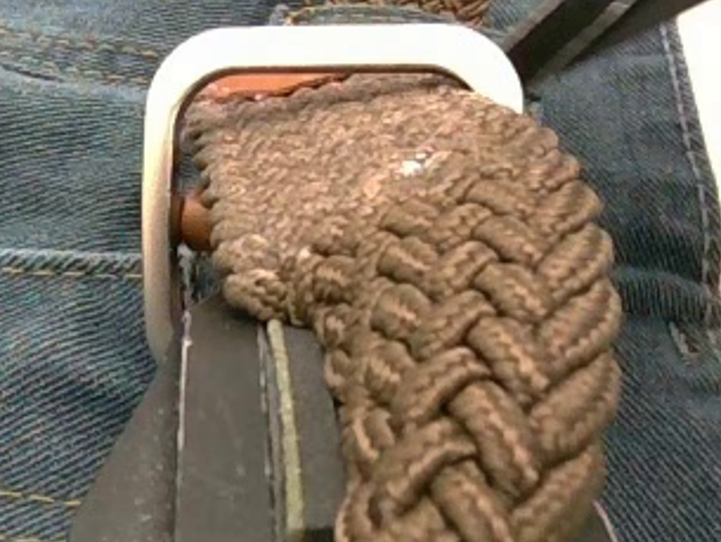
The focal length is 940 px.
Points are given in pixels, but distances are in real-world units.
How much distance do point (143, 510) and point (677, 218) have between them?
141 mm

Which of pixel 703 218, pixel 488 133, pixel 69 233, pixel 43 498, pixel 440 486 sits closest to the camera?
pixel 440 486

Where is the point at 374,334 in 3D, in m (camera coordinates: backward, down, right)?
(-0.067, 0.004, 0.001)

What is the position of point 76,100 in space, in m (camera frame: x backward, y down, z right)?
(-0.161, -0.030, -0.050)

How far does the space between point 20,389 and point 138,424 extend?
0.068 metres

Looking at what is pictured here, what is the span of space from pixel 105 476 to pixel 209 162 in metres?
0.045

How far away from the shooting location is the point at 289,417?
0.217ft

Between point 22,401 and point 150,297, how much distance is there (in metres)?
0.029

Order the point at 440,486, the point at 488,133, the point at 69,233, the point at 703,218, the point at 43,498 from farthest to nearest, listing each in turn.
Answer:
the point at 703,218 > the point at 69,233 > the point at 43,498 > the point at 488,133 > the point at 440,486

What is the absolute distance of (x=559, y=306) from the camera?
0.213 ft

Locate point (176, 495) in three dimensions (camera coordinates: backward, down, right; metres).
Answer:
(-0.061, 0.015, -0.012)

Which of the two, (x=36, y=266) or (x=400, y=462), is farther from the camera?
(x=36, y=266)

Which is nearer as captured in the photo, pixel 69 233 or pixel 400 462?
pixel 400 462

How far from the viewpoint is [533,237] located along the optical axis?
69 mm

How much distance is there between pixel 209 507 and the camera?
2.35 inches

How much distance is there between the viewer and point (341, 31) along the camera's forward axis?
0.343ft

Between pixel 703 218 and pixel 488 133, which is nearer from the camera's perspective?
pixel 488 133

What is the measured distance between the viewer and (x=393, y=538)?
0.057 meters

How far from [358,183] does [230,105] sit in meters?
0.029

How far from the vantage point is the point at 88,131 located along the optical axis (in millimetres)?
159

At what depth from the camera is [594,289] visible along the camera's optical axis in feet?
0.220

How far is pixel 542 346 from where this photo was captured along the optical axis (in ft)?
0.206
